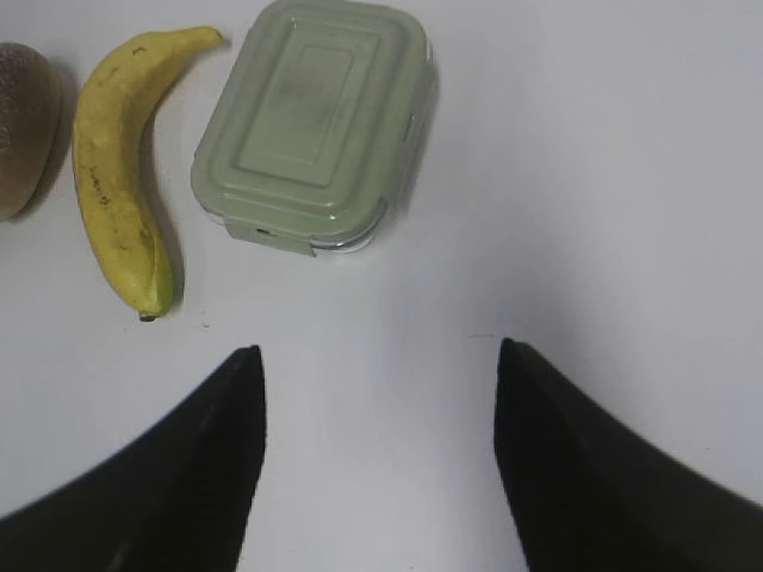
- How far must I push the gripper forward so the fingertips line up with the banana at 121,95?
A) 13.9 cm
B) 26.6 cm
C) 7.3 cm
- B
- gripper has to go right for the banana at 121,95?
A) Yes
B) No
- B
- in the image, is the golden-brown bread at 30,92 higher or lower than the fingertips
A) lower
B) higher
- B
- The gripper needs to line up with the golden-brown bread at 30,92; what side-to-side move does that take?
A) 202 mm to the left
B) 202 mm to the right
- A
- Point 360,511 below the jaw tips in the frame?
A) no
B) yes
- B
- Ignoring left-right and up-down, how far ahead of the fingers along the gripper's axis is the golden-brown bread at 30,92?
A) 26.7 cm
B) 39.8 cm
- A
